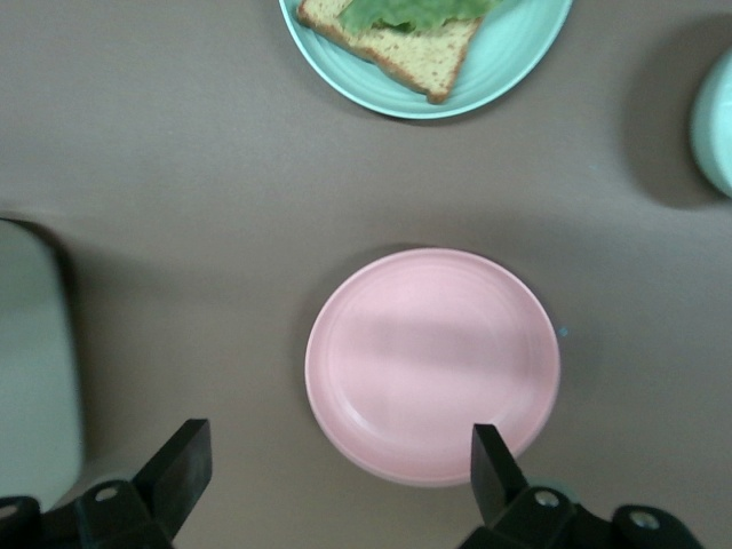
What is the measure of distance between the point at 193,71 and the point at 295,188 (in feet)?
0.369

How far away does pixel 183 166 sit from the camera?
34.3 cm

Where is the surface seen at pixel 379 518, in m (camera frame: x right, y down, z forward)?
(0.009, 0.221, 0.407)

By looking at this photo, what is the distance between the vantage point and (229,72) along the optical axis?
1.071ft

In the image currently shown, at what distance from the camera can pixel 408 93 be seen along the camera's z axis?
12.50 inches

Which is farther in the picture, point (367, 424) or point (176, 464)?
point (367, 424)

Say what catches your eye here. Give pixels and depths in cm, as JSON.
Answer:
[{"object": "pale pink plate", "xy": [431, 365], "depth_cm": 37.2}]

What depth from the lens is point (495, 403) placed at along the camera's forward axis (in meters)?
0.375

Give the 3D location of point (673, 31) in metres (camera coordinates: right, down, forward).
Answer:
(0.215, -0.175, 0.311)

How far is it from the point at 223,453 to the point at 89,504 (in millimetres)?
322

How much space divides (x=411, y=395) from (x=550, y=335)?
124 millimetres

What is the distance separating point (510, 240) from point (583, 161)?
79 millimetres

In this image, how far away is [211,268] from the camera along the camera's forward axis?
36.0cm

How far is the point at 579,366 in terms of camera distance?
369 mm

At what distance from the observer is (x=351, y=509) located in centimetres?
40.6

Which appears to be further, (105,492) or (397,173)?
(397,173)

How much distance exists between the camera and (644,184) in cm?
33.5

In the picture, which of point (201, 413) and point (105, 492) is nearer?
point (105, 492)
